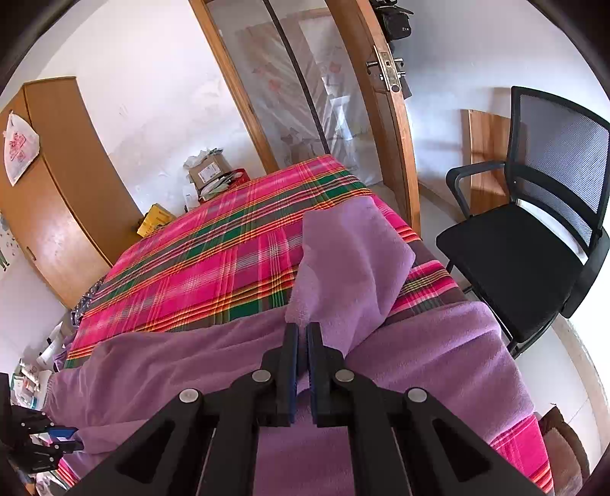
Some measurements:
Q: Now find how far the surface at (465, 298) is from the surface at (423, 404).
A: About 14.8 cm
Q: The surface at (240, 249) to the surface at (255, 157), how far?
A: About 118.7 cm
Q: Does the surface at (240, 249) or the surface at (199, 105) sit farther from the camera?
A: The surface at (199, 105)
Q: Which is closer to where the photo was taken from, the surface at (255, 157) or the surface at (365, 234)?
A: The surface at (365, 234)
